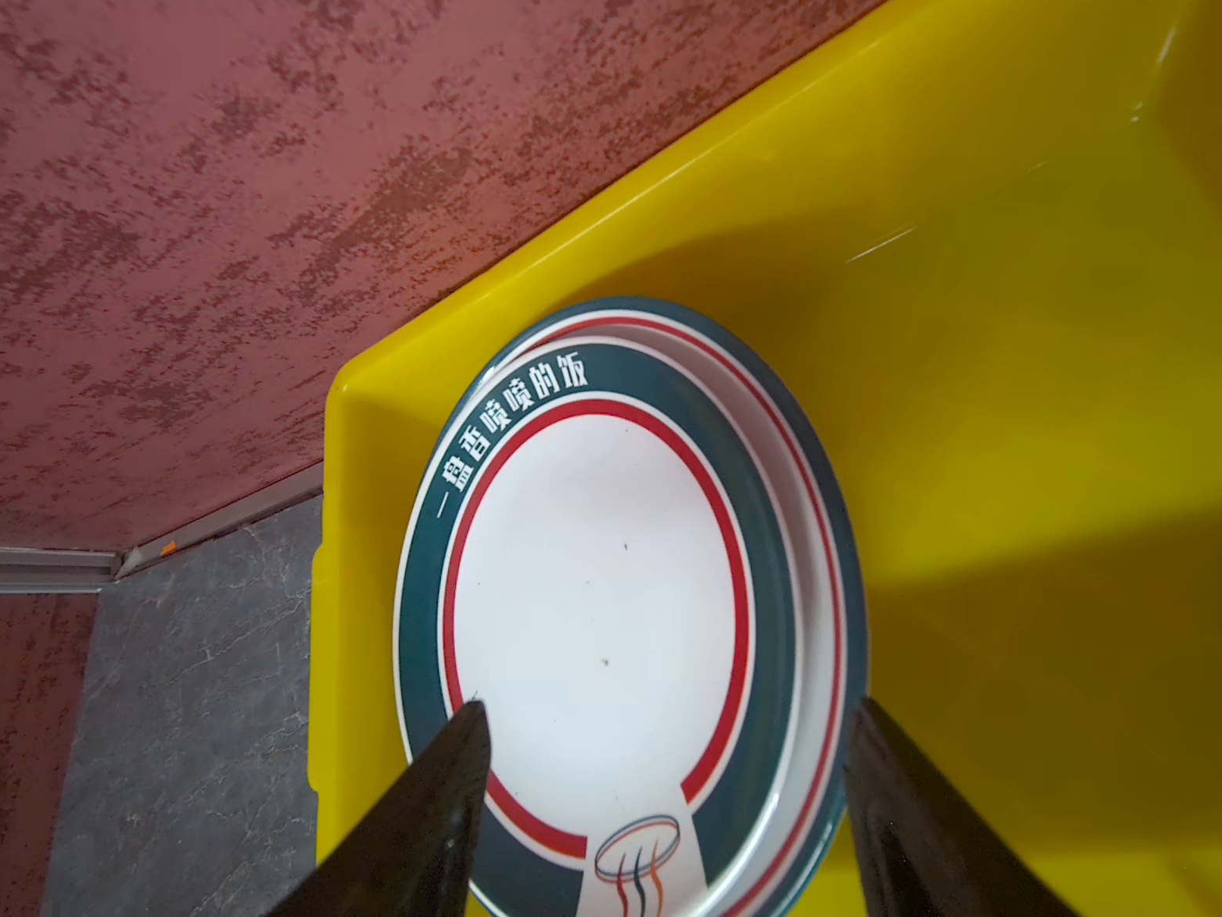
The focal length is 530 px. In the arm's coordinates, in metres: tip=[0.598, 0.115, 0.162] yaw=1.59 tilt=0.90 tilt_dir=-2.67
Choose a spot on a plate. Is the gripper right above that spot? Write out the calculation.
Plate: at (630, 593)
Spot straight below the gripper: (755, 705)
Error right in the image ≈ -0.046 m
Error up in the image ≈ 0.027 m
Image right, in the arm's axes = (cos(yaw), sin(yaw)) = (cos(1.59), sin(1.59)) = (-0.019, 1.000)
Image up, in the arm's axes = (-sin(yaw), cos(yaw)) = (-1.000, -0.019)
Move = error right × image right + error up × image up = -0.046 × (-0.019, 1.000) + 0.027 × (-1.000, -0.019) = (-0.026, -0.047) m
Target = tip + move = (0.598, 0.115) + (-0.026, -0.047) = (0.572, 0.068) m
Distance to move = √((-0.026)² + (-0.047)²) = 0.054 m
Lined up (within 0.02 m)? 0.054 ≥ 0.02, so no
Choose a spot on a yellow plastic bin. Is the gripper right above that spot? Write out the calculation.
Yellow plastic bin: at (1050, 226)
Spot straight below the gripper: (755, 705)
Error right in the image ≈ 0.100 m
Error up in the image ≈ 0.154 m
Image right, in the arm's axes = (cos(yaw), sin(yaw)) = (cos(1.59), sin(1.59)) = (-0.019, 1.000)
Image up, in the arm's axes = (-sin(yaw), cos(yaw)) = (-1.000, -0.019)
Move = error right × image right + error up × image up = 0.100 × (-0.019, 1.000) + 0.154 × (-1.000, -0.019) = (-0.156, 0.097) m
Target = tip + move = (0.598, 0.115) + (-0.156, 0.097) = (0.442, 0.212) m
Distance to move = √((-0.156)² + 0.097²) = 0.184 m
Lined up (within 0.02 m)? 0.184 ≥ 0.02, so no
